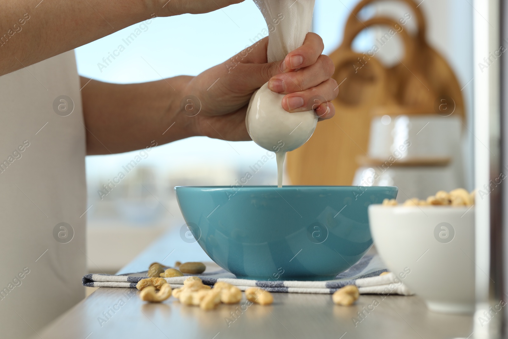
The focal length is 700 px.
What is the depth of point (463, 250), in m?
0.508
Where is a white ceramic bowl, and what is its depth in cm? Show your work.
Pixel: (429, 251)
Opposite edges: (381, 205), (473, 310)
Size in the image = √((473 − 381)² + (310 − 205)²) = 140 px
Real size ≈ 10.5 cm
Depth = focal length × real size / size in the image = 700 × 10.5 / 140 = 52.5 cm
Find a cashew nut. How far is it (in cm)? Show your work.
Pixel: (155, 295)
Opposite edges: (139, 296), (170, 291)
Size in the image = √((170 − 139)² + (296 − 291)²) = 31 px
Real size ≈ 2.7 cm
Depth = focal length × real size / size in the image = 700 × 2.7 / 31 = 61.0 cm
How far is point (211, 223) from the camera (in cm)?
66.1
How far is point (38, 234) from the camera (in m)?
0.843
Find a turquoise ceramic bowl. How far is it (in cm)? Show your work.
Pixel: (281, 227)
Opposite edges: (187, 224), (370, 232)
Size in the image = √((370 − 187)² + (232 − 224)²) = 183 px
Real size ≈ 17.1 cm
Depth = focal length × real size / size in the image = 700 × 17.1 / 183 = 65.4 cm
